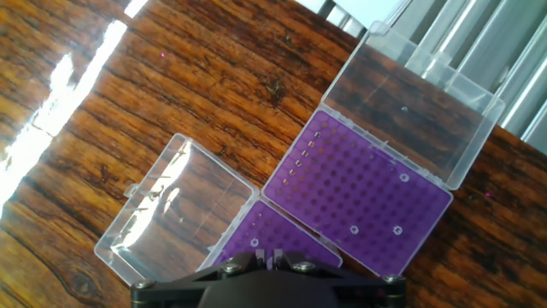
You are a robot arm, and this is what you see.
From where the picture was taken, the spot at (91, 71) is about 351 millimetres away.
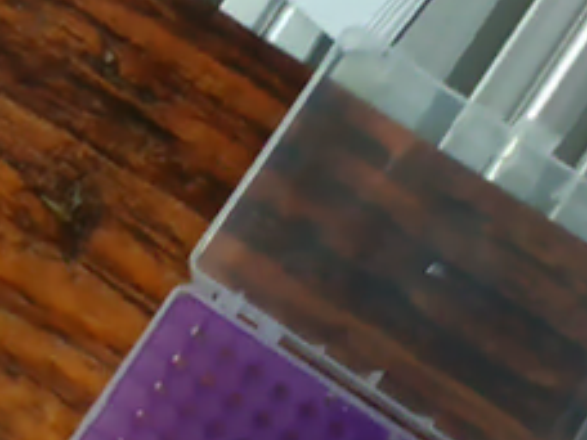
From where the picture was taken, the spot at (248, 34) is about 354 millimetres away.
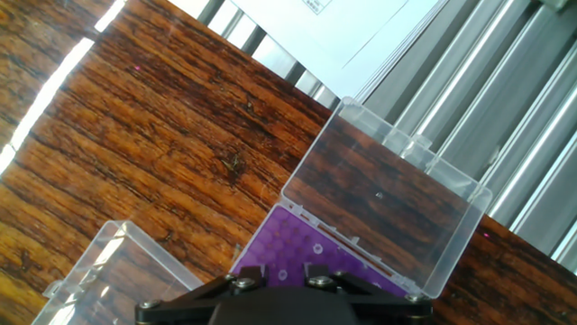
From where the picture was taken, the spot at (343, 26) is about 308 millimetres away.
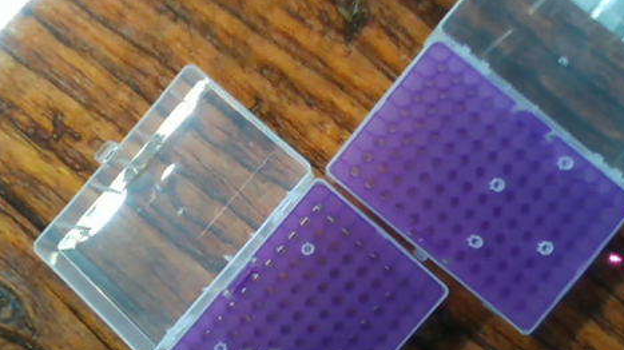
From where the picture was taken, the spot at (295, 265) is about 285 millimetres away.
